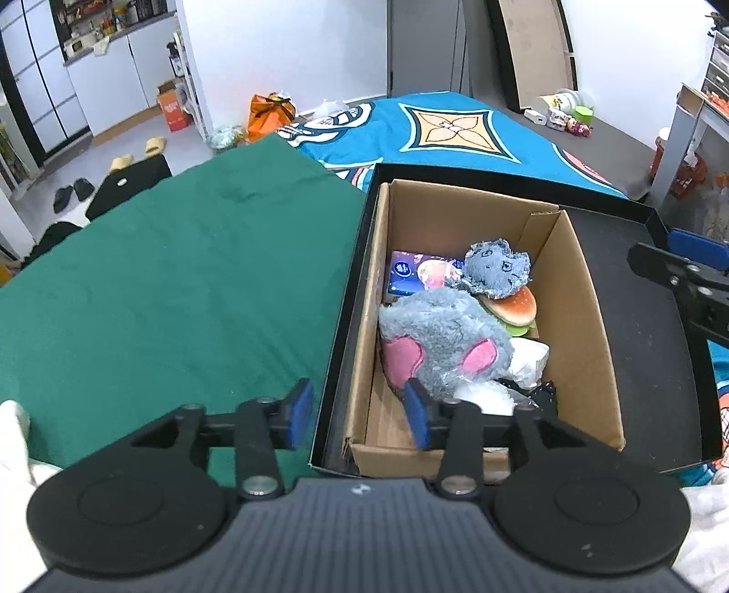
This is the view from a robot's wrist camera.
the tissue pack seen at (x=410, y=278) range from camera ... 28.4 cm
the green cloth seen at (x=182, y=283) vs the black tray seen at (x=638, y=365) nearer camera ... the black tray
depth of the burger toy seen at (x=513, y=308) ... 24.9 cm
the point at (x=83, y=220) camera range ... 110.5 cm
Euclidean distance the point at (x=407, y=149) to the burger toy seen at (x=513, y=308) ... 33.9 cm
shallower of the point at (x=461, y=43) and the point at (x=190, y=216) ... the point at (x=190, y=216)
